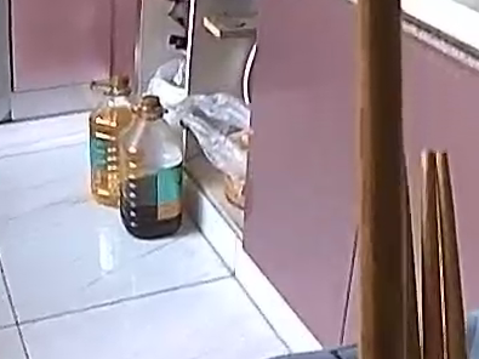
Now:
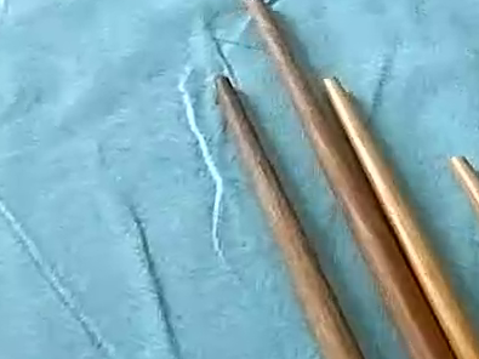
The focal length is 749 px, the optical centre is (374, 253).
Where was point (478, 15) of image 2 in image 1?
out of view
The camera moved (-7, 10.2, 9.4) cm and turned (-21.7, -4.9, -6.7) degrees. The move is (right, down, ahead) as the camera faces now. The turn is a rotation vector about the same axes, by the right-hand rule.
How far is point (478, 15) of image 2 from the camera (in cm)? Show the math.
Match in image 1: out of view, so can't triangulate
Estimated depth ≈ 19.2 cm
